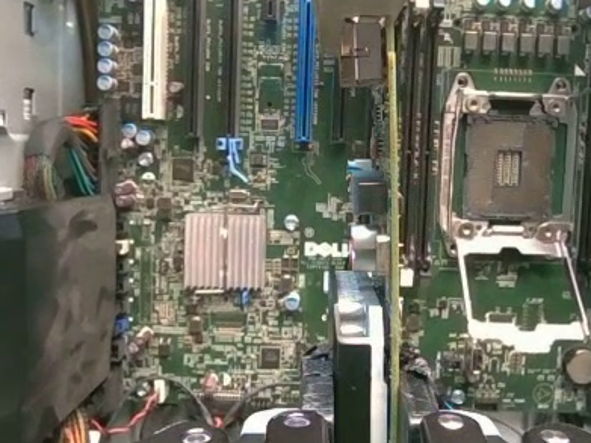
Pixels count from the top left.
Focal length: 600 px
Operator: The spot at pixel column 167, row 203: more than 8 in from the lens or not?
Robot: yes
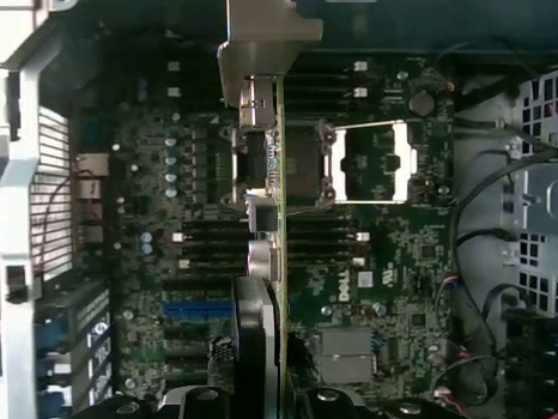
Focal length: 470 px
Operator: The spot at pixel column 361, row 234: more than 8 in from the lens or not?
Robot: yes
